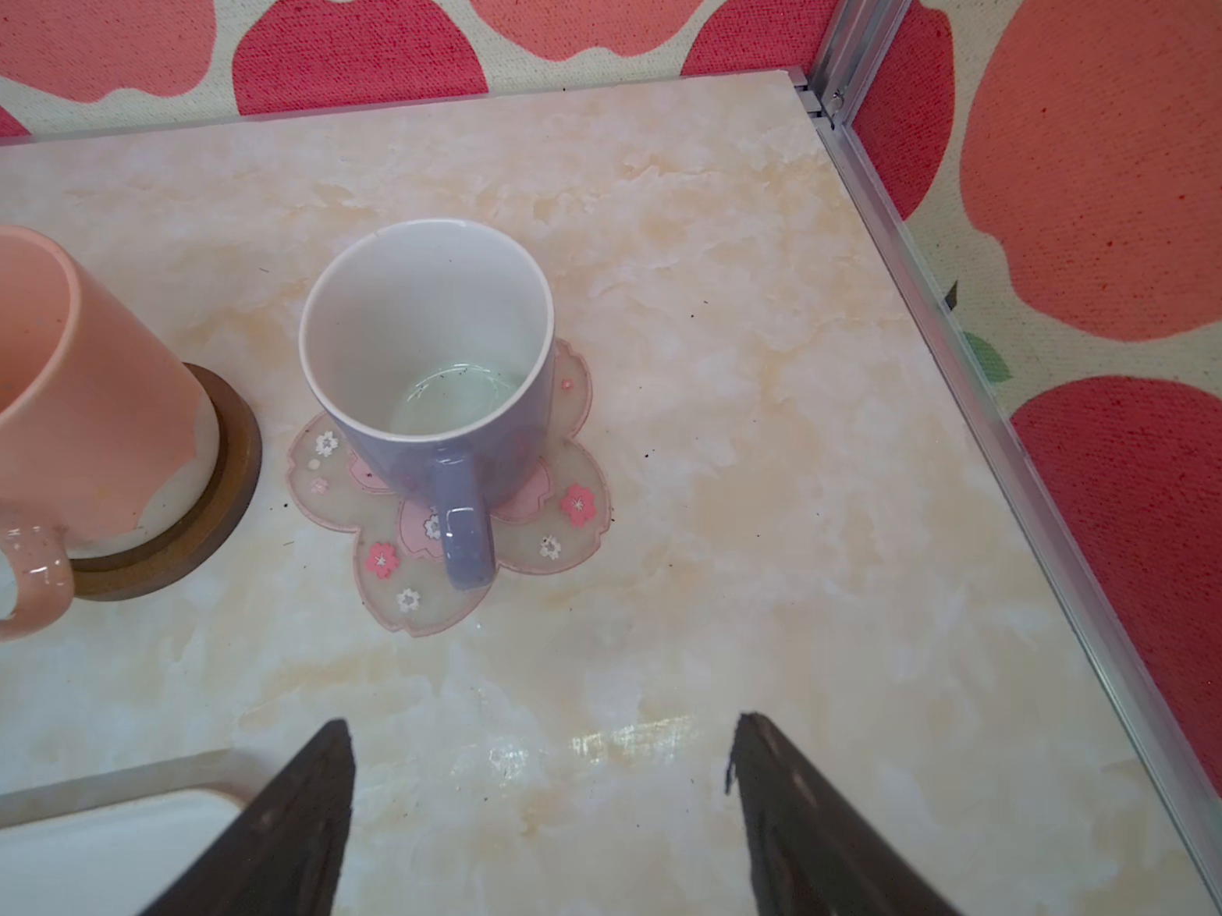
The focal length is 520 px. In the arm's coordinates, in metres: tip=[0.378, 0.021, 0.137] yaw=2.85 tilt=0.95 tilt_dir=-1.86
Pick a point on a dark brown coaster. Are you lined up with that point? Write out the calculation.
Dark brown coaster: at (117, 576)
Spot straight below the gripper: (541, 754)
Offset right in the image ~ -0.180 m
Offset up in the image ~ 0.061 m
Image right, in the arm's axes = (cos(yaw), sin(yaw)) = (cos(2.85), sin(2.85)) = (-0.958, 0.287)
Image up, in the arm's axes = (-sin(yaw), cos(yaw)) = (-0.287, -0.958)
Move = offset right * image right + offset up * image up = -0.180 * (-0.958, 0.287) + 0.061 * (-0.287, -0.958) = (0.155, -0.110) m
New position = tip + move = (0.378, 0.021) + (0.155, -0.110) = (0.533, -0.089) m
Length of the move = sqrt(0.155**2 + (-0.110)**2) = 0.190 m
Lined up (within 0.02 m)? 0.190 >= 0.02, so no
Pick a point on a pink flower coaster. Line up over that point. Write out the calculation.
Pink flower coaster: at (554, 518)
Spot straight below the gripper: (541, 754)
Offset right in the image ~ 0.006 m
Offset up in the image ~ 0.091 m
Image right, in the arm's axes = (cos(yaw), sin(yaw)) = (cos(2.85), sin(2.85)) = (-0.958, 0.287)
Image up, in the arm's axes = (-sin(yaw), cos(yaw)) = (-0.287, -0.958)
Move = offset right * image right + offset up * image up = 0.006 * (-0.958, 0.287) + 0.091 * (-0.287, -0.958) = (-0.032, -0.085) m
New position = tip + move = (0.378, 0.021) + (-0.032, -0.085) = (0.346, -0.064) m
Length of the move = sqrt((-0.032)**2 + (-0.085)**2) = 0.091 m
Lined up to begin with (within 0.02 m)? 0.091 >= 0.02, so no
